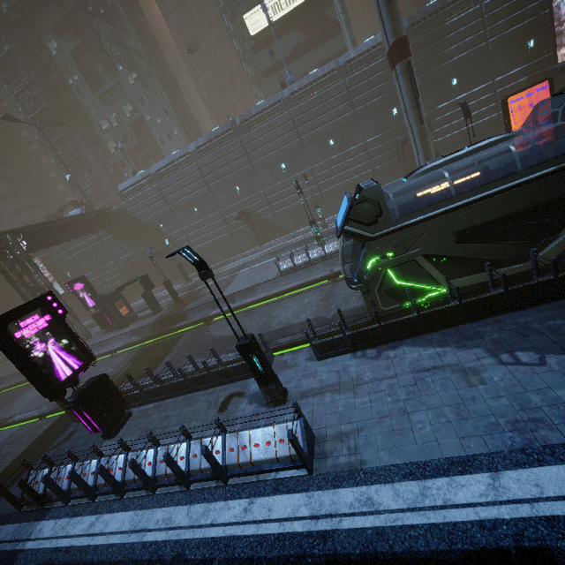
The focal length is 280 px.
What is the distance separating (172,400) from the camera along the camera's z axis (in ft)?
39.1

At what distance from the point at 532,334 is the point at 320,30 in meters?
43.6

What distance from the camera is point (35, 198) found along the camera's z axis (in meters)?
58.4

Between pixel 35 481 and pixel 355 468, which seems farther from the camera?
pixel 35 481

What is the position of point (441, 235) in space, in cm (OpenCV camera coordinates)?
(511, -151, 905)

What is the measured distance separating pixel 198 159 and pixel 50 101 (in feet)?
108

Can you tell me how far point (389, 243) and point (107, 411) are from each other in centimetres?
1256

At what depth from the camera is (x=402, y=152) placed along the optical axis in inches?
1100

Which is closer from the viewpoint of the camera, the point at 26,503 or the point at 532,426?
the point at 532,426

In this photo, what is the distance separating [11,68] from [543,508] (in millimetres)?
73170

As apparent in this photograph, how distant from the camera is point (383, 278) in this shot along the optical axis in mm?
10281

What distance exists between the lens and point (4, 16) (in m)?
41.3

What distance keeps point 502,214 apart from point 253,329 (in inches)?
517

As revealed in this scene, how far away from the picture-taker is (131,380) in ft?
43.5

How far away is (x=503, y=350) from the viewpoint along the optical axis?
7.26 m

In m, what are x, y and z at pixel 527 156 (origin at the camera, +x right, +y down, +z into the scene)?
(8.62, -4.43, 9.94)

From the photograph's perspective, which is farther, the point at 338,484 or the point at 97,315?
the point at 97,315

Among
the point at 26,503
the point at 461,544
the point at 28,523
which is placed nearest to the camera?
the point at 461,544

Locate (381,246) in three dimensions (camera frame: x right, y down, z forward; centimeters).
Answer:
(335, -121, 952)

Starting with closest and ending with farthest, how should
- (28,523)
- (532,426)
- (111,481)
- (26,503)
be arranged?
1. (532,426)
2. (111,481)
3. (28,523)
4. (26,503)

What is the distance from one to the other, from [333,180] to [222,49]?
174ft

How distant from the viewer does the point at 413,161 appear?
29.6 m

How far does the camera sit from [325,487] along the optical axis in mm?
6102
